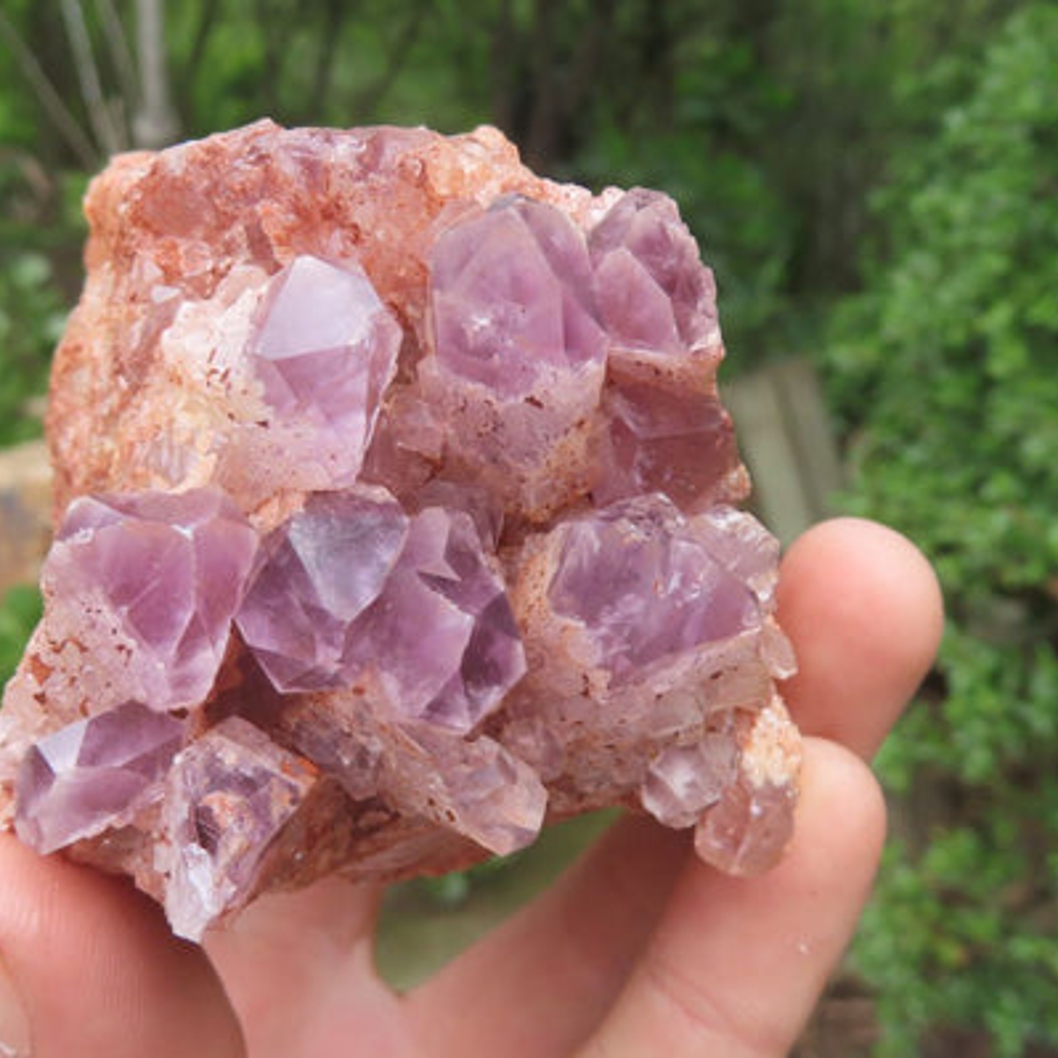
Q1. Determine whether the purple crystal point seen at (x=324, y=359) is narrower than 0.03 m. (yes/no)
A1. yes

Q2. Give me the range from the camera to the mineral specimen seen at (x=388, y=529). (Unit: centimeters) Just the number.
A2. 20.3

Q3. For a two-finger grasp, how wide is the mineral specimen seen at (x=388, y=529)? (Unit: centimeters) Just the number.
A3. 7.9

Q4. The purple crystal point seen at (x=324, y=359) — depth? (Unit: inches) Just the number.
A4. 8.0

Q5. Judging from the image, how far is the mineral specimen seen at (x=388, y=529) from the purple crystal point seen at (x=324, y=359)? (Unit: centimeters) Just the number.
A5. 1.7

